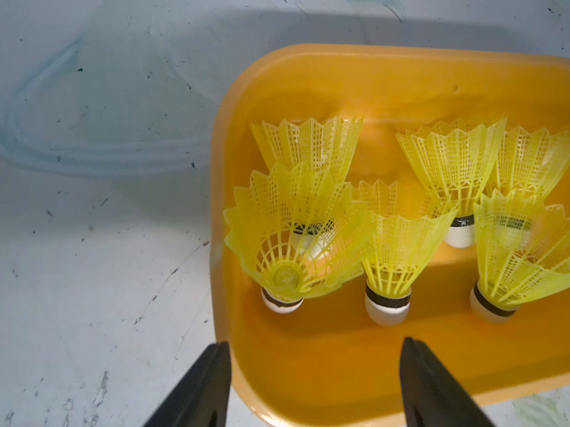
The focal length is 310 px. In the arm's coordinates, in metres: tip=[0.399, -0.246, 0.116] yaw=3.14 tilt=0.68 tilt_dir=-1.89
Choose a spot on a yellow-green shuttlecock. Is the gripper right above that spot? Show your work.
Yellow-green shuttlecock: at (298, 238)
Going straight down, the gripper lands at: (284, 300)
Offset right in the image ≈ 0.009 m
Offset up in the image ≈ 0.027 m
Image right, in the arm's axes = (cos(yaw), sin(yaw)) = (cos(3.14), sin(3.14)) = (-1.000, 0.002)
Image up, in the arm's axes = (-sin(yaw), cos(yaw)) = (-0.002, -1.000)
Move = offset right * image right + offset up * image up = 0.009 * (-1.000, 0.002) + 0.027 * (-0.002, -1.000) = (-0.009, -0.027) m
Goal = tip + move = (0.399, -0.246) + (-0.009, -0.027) = (0.390, -0.273) m
Length of the move = sqrt((-0.009)^2 + (-0.027)^2) = 0.028 m
Lined up (within 0.02 m)? 0.028 >= 0.02, so no
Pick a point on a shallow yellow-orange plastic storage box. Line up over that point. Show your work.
Shallow yellow-orange plastic storage box: at (311, 344)
Going straight down, the gripper lands at: (284, 300)
Offset right in the image ≈ 0.022 m
Offset up in the image ≈ -0.033 m
Image right, in the arm's axes = (cos(yaw), sin(yaw)) = (cos(3.14), sin(3.14)) = (-1.000, 0.002)
Image up, in the arm's axes = (-sin(yaw), cos(yaw)) = (-0.002, -1.000)
Move = offset right * image right + offset up * image up = 0.022 * (-1.000, 0.002) + (-0.033) * (-0.002, -1.000) = (-0.022, 0.033) m
Goal = tip + move = (0.399, -0.246) + (-0.022, 0.033) = (0.377, -0.213) m
Length of the move = sqrt((-0.022)^2 + 0.033^2) = 0.040 m
Lined up already (within 0.02 m)? 0.040 >= 0.02, so no
